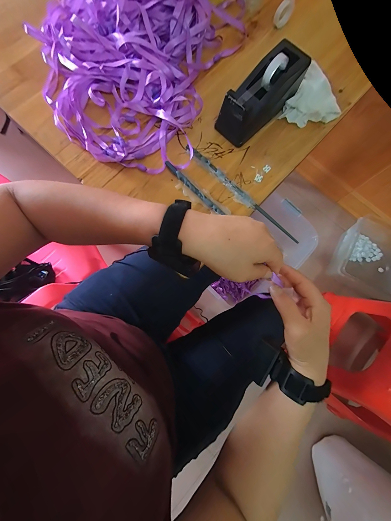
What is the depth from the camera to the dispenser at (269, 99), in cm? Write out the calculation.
Edges: (220, 133), (305, 53)
Actual span parallel to the image plane: about 18.6 cm
Span in pixels = sqrt((305 - 220)^2 + (133 - 53)^2) = 117 px
Focal length: about 220 px
Distance = focal length * actual span / span in pixels = 220 * 18.6 / 117 = 35.0 cm
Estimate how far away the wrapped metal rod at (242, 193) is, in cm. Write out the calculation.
Edges: (193, 153), (295, 243)
Actual span parallel to the image plane: about 21.8 cm
Span in pixels = sqrt((295 - 193)^2 + (243 - 153)^2) = 136 px
Distance = focal length * actual span / span in pixels = 220 * 21.8 / 136 = 35.3 cm
